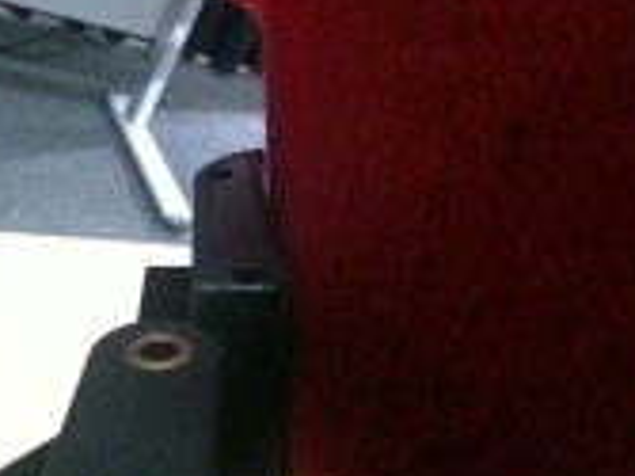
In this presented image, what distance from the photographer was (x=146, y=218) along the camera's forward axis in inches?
66.32

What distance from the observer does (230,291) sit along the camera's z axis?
8.6 centimetres

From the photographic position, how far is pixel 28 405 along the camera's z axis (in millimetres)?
395

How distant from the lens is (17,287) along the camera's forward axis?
0.457m

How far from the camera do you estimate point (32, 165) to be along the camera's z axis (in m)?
1.643

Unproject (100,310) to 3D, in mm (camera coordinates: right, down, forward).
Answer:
(-128, 43, 478)

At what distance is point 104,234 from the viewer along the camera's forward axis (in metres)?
1.577

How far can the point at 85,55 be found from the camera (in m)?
2.176

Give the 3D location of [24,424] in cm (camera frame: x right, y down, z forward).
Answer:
(-14.0, 8.9, 38.5)

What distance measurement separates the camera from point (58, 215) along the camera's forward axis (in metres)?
1.555

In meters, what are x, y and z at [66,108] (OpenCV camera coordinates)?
(-0.593, -0.305, 1.885)

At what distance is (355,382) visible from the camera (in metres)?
0.075
